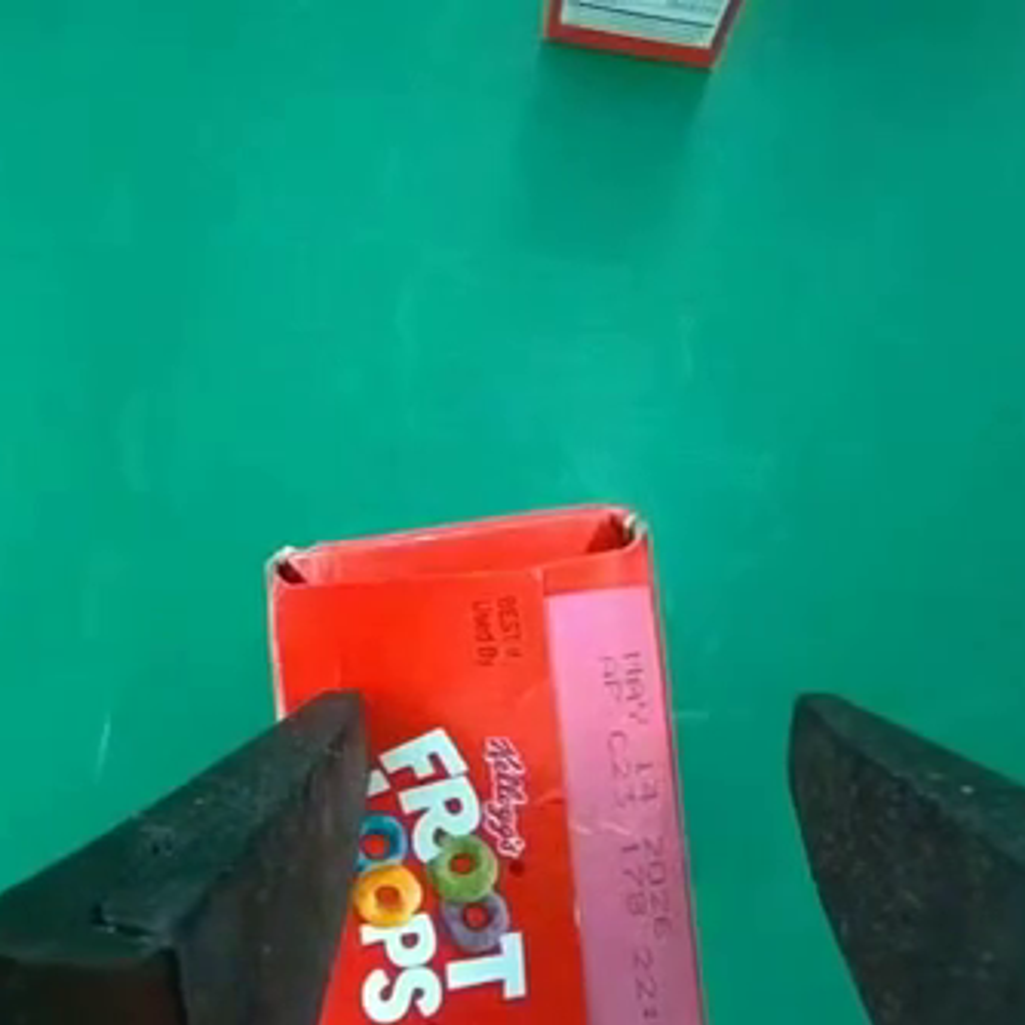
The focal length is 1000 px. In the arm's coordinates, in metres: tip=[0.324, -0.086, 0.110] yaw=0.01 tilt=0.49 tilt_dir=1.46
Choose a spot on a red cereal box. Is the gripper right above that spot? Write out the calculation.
Red cereal box: at (514, 992)
Going straight down, the gripper lands at: (582, 735)
Offset right in the image ≈ -0.007 m
Offset up in the image ≈ -0.027 m
Image right, in the arm's axes = (cos(yaw), sin(yaw)) = (cos(0.01), sin(0.01)) = (1.000, 0.010)
Image up, in the arm's axes = (-sin(yaw), cos(yaw)) = (-0.010, 1.000)
Move = offset right × image right + offset up × image up = -0.007 × (1.000, 0.010) + (-0.027) × (-0.010, 1.000) = (-0.007, -0.027) m
Goal = tip + move = (0.324, -0.086) + (-0.007, -0.027) = (0.317, -0.113) m
Distance to move = √((-0.007)² + (-0.027)²) = 0.028 m
Lined up (within 0.02 m)? 0.028 ≥ 0.02, so no
